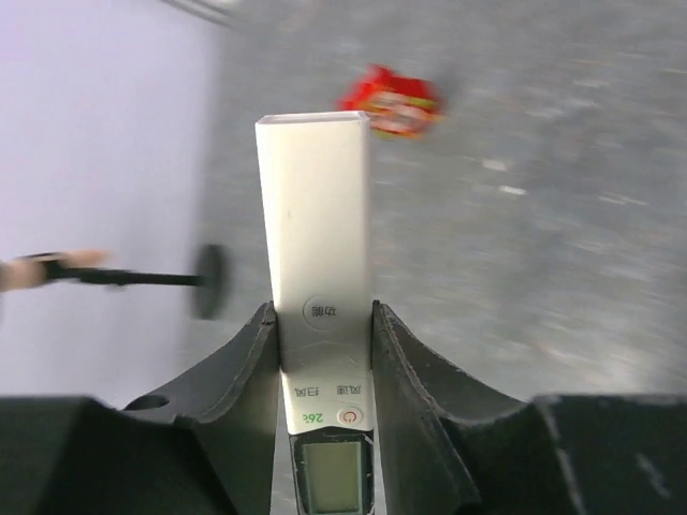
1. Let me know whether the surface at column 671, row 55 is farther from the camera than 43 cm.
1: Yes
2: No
2: No
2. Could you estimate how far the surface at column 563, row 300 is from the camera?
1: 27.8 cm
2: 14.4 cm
1: 27.8 cm
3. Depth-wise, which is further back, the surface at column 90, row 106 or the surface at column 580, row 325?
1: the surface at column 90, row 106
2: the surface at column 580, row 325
1: the surface at column 90, row 106
